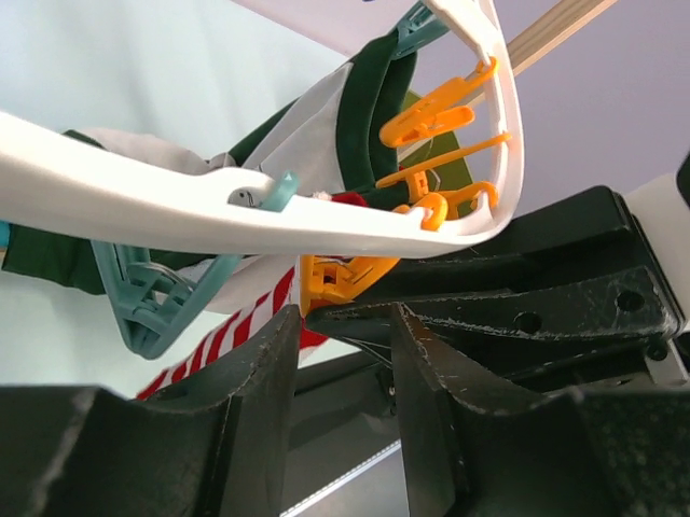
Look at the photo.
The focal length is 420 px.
depth of point 501,21: 95.3 centimeters
point 585,121 minus point 262,424 depth: 75.1 centimeters
point 258,471 z distance from camera: 8.3 centimeters
closer: point 543,331 or point 427,67: point 543,331
distance from point 258,471 to point 543,331: 12.5 centimeters
straight-line distance point 427,67 to point 585,121: 44.2 centimeters
distance from camera to point 76,256: 39.7 centimeters
